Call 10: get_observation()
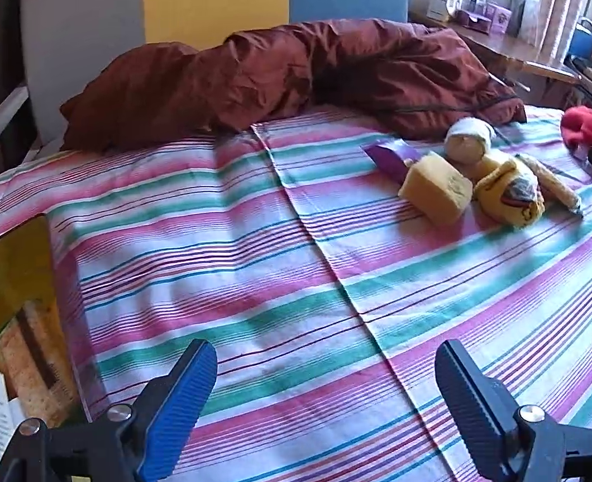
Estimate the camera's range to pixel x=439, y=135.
~406 millimeters
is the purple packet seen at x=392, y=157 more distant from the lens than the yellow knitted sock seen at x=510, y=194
yes
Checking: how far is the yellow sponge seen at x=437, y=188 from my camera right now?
~278 millimeters
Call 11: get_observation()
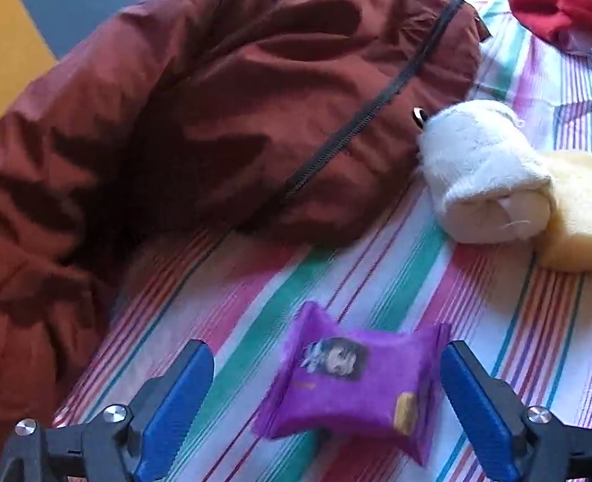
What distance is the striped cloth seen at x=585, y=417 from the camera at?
~89 millimeters
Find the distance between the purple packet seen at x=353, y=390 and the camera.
~104 millimeters
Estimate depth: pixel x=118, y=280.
~184 millimeters
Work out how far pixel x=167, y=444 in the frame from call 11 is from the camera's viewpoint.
~73 millimeters
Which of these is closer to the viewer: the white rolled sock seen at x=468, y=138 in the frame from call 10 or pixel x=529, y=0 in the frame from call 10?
the white rolled sock seen at x=468, y=138 in the frame from call 10
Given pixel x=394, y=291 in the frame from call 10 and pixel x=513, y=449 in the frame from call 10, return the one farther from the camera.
pixel x=394, y=291 in the frame from call 10
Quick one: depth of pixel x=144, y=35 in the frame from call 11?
~150 millimeters
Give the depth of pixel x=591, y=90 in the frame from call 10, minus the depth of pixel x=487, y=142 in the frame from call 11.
969 millimeters
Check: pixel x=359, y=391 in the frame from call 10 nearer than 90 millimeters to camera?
no
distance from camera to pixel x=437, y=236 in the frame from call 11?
~158 millimeters
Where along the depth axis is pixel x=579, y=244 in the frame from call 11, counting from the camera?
~107 millimeters
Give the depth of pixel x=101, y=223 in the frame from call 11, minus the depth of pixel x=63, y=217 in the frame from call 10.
-117 millimeters
